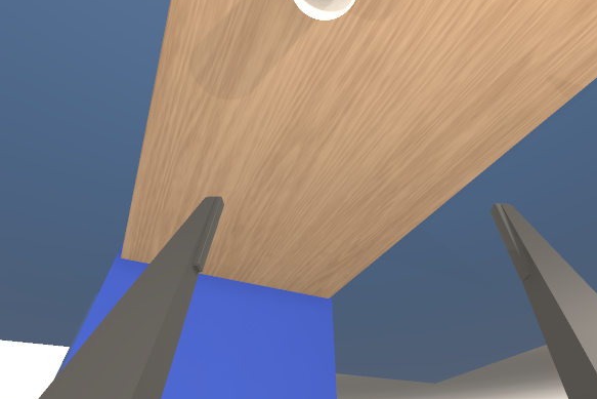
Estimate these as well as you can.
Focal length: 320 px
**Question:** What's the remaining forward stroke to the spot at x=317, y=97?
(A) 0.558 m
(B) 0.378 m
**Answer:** B

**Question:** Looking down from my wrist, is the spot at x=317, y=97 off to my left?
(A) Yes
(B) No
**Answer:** A

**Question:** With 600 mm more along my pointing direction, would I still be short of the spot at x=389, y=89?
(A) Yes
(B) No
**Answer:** B

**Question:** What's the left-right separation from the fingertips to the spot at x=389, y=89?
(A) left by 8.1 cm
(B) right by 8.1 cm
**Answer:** B

